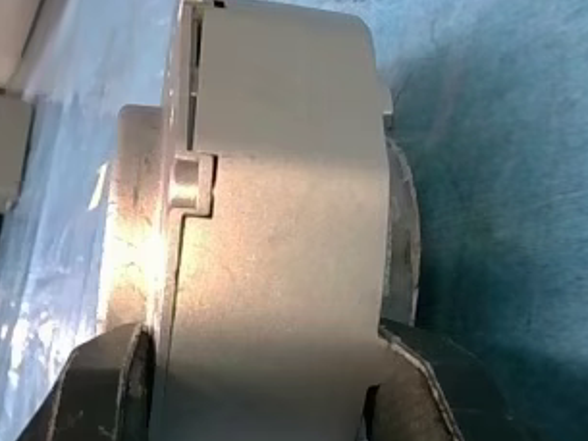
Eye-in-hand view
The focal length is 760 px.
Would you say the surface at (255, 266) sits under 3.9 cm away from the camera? no
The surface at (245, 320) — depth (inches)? about 3.4 in
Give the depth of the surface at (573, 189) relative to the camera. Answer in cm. about 10.0 cm
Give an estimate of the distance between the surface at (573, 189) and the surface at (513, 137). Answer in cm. about 1.5 cm
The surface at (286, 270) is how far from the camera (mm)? about 87 mm
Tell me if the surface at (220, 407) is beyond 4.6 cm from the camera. yes
